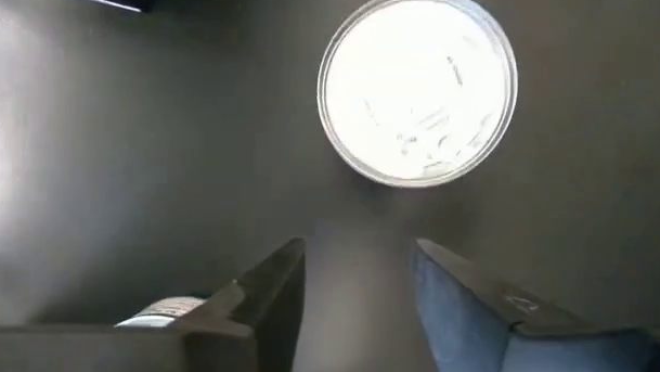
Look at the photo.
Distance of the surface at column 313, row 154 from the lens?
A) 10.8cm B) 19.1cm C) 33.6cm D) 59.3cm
B) 19.1cm

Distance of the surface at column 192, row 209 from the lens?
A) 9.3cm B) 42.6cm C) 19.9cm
C) 19.9cm

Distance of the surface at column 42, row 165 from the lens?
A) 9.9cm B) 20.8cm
B) 20.8cm

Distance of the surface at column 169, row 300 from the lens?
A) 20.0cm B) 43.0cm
A) 20.0cm

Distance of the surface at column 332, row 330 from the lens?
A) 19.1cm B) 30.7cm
A) 19.1cm

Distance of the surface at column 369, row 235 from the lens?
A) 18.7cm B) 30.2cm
A) 18.7cm

